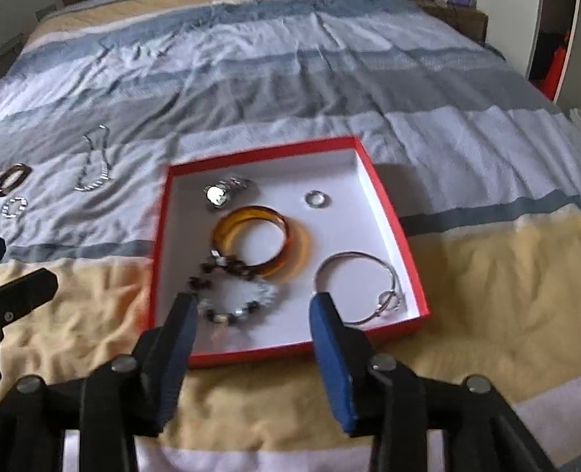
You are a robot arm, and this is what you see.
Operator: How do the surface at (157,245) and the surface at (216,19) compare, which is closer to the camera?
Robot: surface at (157,245)
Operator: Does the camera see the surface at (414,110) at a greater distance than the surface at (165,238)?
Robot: Yes
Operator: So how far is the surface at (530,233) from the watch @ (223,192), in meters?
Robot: 0.328
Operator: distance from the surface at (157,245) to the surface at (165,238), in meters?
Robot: 0.024
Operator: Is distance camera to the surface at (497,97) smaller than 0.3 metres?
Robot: No
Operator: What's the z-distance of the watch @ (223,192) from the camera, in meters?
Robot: 0.338
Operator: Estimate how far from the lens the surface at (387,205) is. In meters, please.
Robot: 0.279
